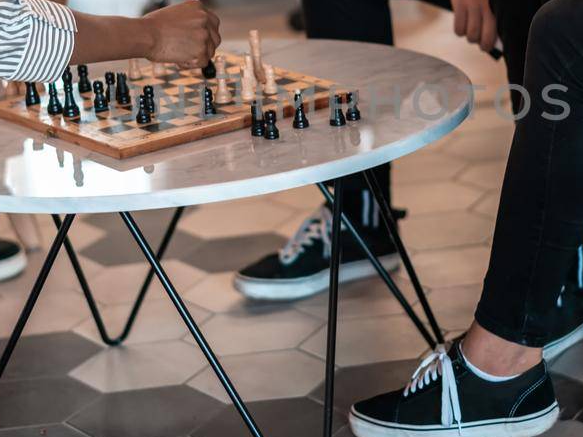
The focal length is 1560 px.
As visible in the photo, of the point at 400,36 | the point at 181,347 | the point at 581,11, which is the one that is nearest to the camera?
the point at 581,11

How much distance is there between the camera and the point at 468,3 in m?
2.25

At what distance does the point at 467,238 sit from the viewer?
260 centimetres

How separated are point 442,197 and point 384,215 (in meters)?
0.73

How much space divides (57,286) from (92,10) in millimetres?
1528

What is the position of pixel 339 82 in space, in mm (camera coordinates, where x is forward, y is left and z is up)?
(2003, -62, 175)

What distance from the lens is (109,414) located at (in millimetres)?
2150

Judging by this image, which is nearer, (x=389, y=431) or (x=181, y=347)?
(x=389, y=431)

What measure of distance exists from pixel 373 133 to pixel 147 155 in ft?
0.85

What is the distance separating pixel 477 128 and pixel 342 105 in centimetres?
130

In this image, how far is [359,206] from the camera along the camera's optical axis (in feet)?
7.84

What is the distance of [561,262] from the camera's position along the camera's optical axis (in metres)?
1.87

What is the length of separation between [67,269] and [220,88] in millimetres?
784

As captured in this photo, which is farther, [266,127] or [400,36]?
[400,36]

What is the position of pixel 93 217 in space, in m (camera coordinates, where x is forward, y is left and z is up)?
(2.82, 0.36, 0.00)

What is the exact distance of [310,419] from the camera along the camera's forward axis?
2.08 m

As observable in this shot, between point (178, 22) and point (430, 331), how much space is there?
650 mm

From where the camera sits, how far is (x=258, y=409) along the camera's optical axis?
2.12m

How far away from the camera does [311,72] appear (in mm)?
2069

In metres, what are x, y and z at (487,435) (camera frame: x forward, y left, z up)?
(1.95, -0.24, -0.27)

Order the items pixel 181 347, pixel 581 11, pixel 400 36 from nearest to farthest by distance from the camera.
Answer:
pixel 581 11
pixel 181 347
pixel 400 36

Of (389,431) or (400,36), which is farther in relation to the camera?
(400,36)

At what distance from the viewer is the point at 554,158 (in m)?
1.81
